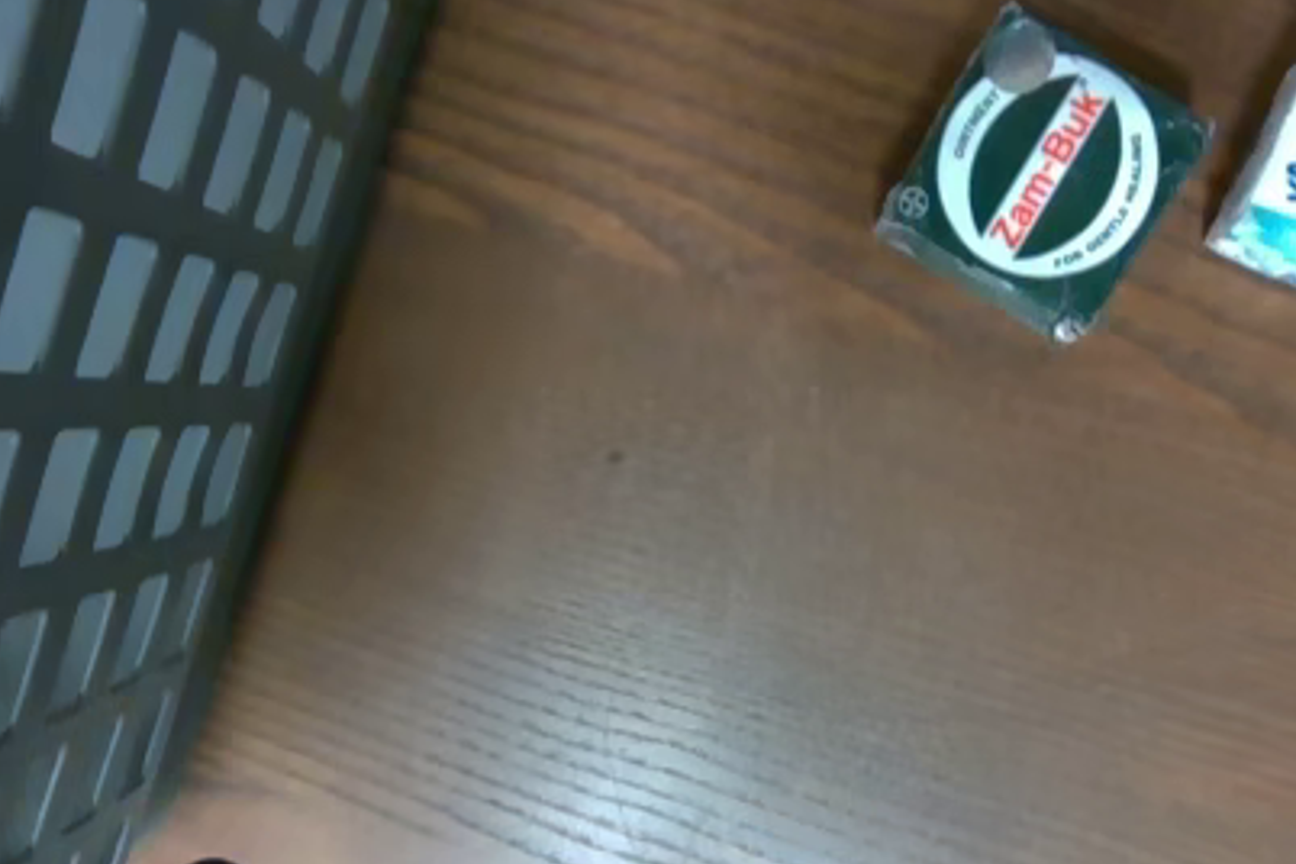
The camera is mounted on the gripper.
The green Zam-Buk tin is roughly 6.0 cm across.
